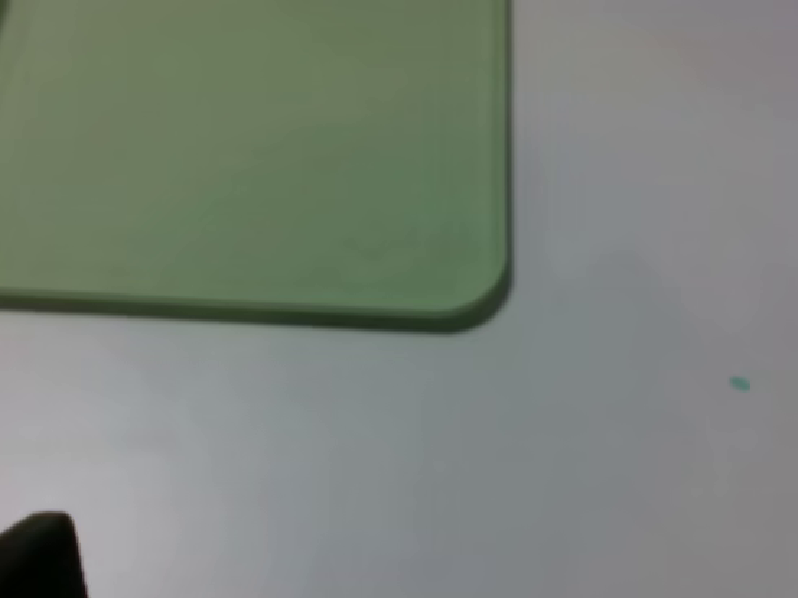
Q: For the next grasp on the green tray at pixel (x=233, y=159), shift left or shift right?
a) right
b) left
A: b)
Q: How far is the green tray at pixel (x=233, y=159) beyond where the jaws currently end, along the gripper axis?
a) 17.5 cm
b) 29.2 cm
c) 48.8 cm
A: b)
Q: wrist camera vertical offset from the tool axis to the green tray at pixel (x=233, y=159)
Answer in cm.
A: Up 0.2 cm.
